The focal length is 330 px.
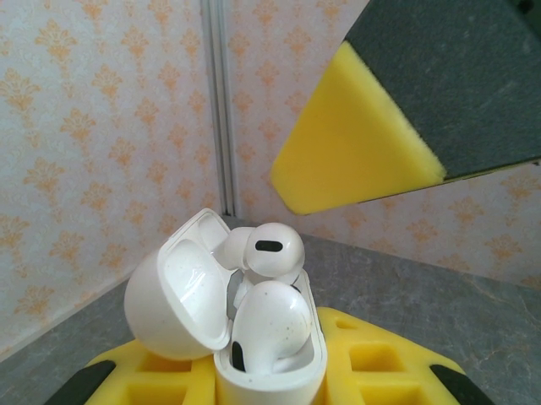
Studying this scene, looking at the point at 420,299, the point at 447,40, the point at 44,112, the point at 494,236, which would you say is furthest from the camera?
the point at 494,236

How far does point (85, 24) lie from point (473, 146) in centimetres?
61.8

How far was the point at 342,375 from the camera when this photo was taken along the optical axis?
0.064 meters

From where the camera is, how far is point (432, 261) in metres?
0.691

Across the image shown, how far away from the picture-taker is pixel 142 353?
0.243ft

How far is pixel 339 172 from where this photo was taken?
7.6 cm

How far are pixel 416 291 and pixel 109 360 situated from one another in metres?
0.582

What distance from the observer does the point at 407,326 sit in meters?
0.490

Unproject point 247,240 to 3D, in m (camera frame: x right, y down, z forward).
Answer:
(-0.005, 0.010, 0.089)

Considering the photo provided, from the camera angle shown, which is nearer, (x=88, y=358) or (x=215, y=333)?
(x=215, y=333)

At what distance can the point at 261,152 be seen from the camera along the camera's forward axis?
2.635ft

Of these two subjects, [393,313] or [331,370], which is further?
[393,313]

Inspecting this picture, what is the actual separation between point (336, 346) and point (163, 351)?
3.7cm

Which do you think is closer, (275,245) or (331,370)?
(331,370)

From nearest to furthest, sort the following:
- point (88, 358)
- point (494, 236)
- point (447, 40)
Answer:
1. point (447, 40)
2. point (88, 358)
3. point (494, 236)

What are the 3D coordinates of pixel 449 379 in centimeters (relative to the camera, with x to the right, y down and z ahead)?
(3.5, 3.4, 6.3)

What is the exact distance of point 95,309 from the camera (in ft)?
1.805

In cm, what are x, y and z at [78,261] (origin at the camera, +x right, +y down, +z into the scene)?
(-32.8, 10.1, 57.5)

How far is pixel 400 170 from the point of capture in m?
0.067

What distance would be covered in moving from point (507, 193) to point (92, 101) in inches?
28.70

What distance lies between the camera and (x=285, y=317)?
6.9cm

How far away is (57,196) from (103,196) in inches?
3.16

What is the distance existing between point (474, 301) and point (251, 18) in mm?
683
